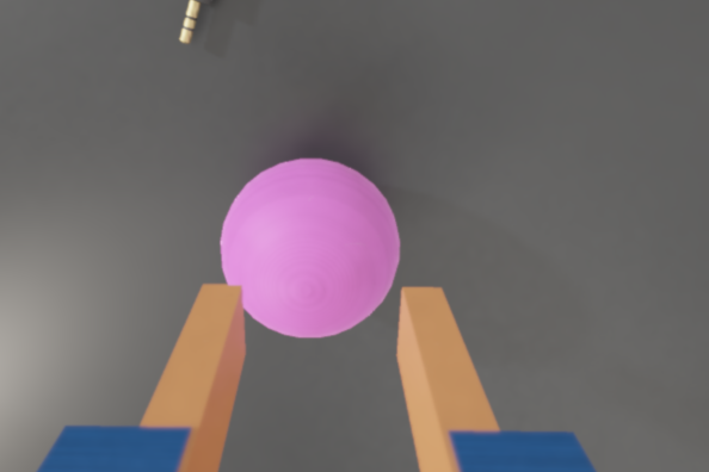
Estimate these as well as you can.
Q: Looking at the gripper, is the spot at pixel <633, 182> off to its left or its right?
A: Right.
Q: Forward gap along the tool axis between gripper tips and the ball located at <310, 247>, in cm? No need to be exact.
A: 2 cm.
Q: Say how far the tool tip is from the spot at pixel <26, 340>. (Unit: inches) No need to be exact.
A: 6 in.
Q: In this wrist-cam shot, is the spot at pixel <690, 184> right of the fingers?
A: Yes.
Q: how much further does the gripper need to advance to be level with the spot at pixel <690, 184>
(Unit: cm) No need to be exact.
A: 7 cm.
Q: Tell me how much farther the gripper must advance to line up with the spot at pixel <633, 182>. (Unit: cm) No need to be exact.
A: 7 cm.
